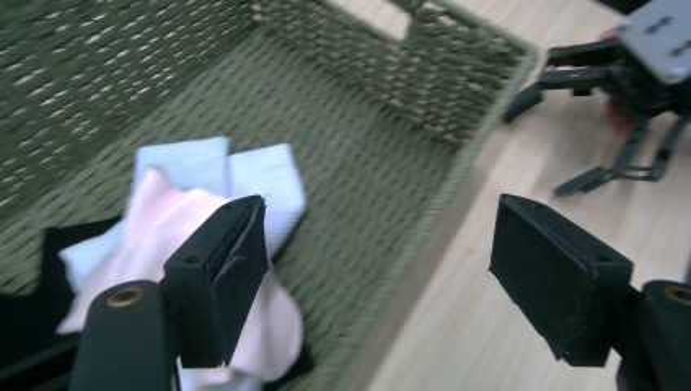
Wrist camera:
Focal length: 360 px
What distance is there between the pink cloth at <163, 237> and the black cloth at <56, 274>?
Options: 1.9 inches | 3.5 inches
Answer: 3.5 inches
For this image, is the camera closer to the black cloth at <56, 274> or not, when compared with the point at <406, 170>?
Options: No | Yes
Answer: Yes
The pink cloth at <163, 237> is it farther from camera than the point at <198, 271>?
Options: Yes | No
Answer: Yes
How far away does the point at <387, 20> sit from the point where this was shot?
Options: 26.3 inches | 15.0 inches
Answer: 15.0 inches
